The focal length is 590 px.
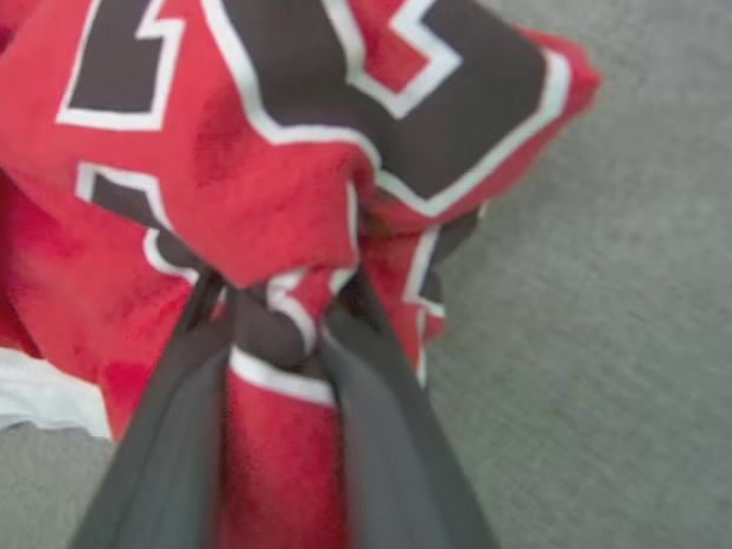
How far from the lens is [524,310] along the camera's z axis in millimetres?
157

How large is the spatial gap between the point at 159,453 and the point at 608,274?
4.88 inches

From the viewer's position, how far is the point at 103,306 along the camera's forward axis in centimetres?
13.5

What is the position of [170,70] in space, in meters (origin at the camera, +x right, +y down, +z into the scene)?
(-0.029, -0.030, 0.081)

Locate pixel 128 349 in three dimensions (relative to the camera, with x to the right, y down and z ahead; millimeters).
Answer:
(-57, 18, 137)

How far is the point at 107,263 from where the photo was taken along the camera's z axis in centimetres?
13.3

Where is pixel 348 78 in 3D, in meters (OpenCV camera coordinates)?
(-0.003, -0.029, 0.086)

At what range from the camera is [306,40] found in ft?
0.261

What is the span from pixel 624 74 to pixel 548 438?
0.095 m

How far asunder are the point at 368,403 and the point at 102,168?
0.057 metres

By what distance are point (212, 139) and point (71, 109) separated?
32mm

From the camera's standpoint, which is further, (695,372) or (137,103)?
(695,372)

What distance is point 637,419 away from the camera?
0.151 meters

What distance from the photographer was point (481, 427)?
156mm

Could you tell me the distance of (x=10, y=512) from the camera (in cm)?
18.9

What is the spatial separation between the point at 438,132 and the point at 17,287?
0.389 feet

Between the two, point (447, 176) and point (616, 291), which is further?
point (616, 291)

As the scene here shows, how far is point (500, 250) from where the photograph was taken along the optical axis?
0.521 ft

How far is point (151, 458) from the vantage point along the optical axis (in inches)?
2.45

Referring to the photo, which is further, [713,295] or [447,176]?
[713,295]
